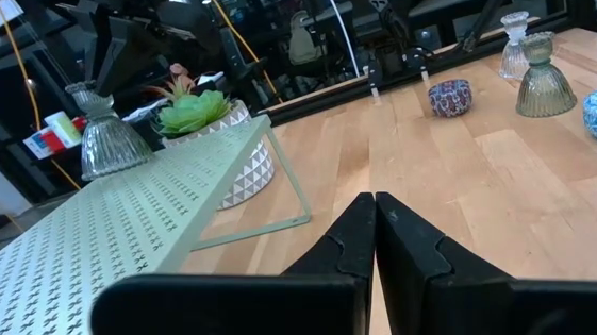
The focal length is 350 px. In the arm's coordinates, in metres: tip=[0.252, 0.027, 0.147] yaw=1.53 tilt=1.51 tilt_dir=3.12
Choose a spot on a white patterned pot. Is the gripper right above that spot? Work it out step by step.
White patterned pot: at (254, 177)
Going straight down, the gripper lands: below the picture
Gap right in the picture: about -0.195 m
Gap up in the picture: about 0.375 m
Picture right, in the arm's axes = (cos(yaw), sin(yaw)) = (cos(1.53), sin(1.53)) = (0.041, 0.999)
Picture up, in the arm's axes = (-sin(yaw), cos(yaw)) = (-0.999, 0.041)
Move = gap right * picture right + gap up * picture up = -0.195 * (0.041, 0.999) + 0.375 * (-0.999, 0.041) = (-0.383, -0.179) m
Goal = tip + move = (0.252, 0.027) + (-0.383, -0.179) = (-0.131, -0.152) m
Length of the move = sqrt((-0.383)^2 + (-0.179)^2) = 0.423 m
Lined up (within 0.02 m)? 0.423 >= 0.02, so no
